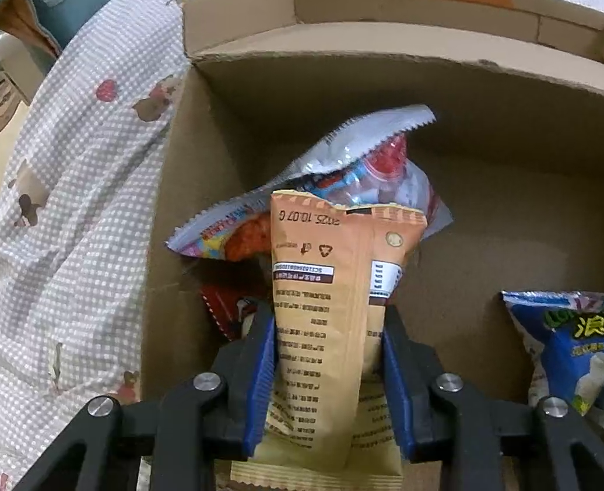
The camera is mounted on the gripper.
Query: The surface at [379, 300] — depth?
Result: Roughly 4.3 in
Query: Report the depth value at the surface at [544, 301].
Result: Roughly 6.7 in
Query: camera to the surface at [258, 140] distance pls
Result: Roughly 8.6 in
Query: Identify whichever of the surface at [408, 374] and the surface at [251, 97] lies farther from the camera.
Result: The surface at [251, 97]
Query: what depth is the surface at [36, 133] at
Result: Roughly 11.0 in
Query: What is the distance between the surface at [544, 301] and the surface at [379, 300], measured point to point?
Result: Roughly 5.2 in
